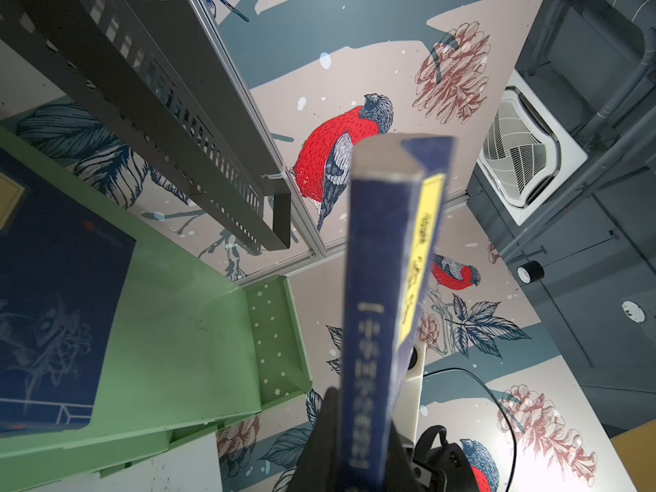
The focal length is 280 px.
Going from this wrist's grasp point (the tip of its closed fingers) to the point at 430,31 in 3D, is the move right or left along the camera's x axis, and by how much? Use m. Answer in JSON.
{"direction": "right", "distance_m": 0.158}

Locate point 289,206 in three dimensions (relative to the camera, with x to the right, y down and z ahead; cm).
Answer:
(-7.3, -7.4, 55.0)

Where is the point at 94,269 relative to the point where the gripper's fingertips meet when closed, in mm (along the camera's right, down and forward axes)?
(-173, -33, 115)

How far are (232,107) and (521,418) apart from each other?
892mm

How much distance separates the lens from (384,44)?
42.3 cm

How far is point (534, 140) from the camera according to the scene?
1903 mm

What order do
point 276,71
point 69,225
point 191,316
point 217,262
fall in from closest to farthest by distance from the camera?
point 69,225
point 191,316
point 276,71
point 217,262

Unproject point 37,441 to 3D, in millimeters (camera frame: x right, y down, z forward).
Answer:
(-162, 103, 173)

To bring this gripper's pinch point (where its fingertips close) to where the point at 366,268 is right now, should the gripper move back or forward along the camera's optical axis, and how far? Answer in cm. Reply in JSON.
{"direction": "back", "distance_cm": 5.2}

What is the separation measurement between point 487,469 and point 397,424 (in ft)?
2.165

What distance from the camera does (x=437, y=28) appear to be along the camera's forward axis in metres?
0.426

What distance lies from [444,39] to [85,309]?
570mm

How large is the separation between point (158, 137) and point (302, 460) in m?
0.272

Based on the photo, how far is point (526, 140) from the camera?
1978mm

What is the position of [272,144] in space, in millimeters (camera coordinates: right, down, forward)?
(-90, -158, 466)

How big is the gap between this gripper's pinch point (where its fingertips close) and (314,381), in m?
0.785

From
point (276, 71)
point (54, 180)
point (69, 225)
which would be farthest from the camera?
point (276, 71)

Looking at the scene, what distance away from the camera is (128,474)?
51.7 cm

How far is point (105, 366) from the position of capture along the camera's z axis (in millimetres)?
226

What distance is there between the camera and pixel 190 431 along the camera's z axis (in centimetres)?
45.7

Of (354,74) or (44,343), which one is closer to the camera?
(44,343)

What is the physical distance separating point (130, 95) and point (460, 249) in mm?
863

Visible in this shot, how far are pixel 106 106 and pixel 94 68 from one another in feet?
0.135

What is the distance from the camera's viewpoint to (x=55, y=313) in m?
0.180

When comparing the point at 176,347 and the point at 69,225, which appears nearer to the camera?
the point at 69,225

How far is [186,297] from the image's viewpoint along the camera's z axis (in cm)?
35.3
